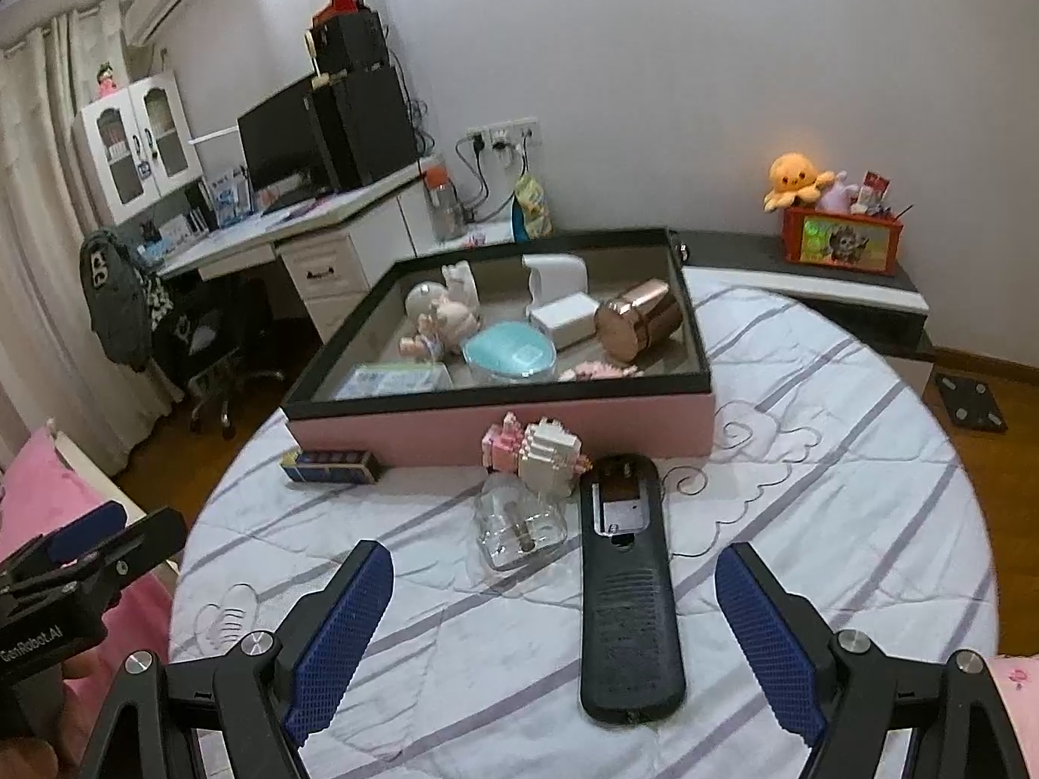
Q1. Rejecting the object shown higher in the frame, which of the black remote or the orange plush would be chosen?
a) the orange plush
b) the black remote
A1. b

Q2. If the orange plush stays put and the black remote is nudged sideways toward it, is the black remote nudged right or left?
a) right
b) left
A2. a

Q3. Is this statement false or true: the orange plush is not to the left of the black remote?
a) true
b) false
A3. a

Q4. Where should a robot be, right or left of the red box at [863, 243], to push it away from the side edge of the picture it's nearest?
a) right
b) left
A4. a

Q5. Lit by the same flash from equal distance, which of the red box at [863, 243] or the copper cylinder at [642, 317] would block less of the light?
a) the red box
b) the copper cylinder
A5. b

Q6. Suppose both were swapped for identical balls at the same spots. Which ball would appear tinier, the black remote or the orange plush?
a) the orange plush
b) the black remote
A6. a

